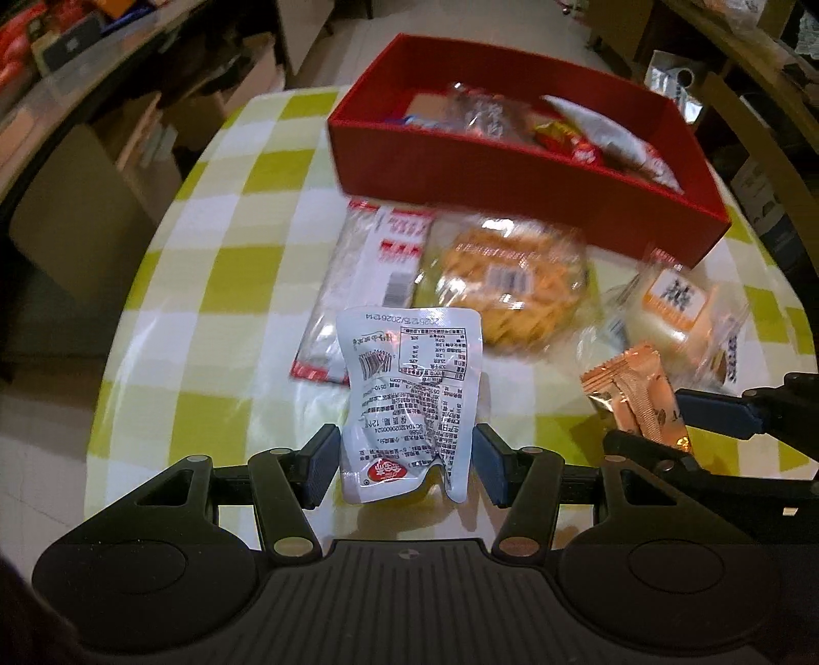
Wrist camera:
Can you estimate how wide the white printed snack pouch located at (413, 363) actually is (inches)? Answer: Probably around 2in.
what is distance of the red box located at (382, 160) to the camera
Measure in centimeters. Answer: About 23cm.
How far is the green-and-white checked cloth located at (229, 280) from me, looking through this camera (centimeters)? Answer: Looks like 24cm.
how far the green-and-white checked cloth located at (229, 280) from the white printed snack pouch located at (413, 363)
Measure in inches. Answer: approx 6in
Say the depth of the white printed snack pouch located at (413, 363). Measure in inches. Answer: Approximately 6in.
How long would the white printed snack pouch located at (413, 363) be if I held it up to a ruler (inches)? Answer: Around 3in, longest side.
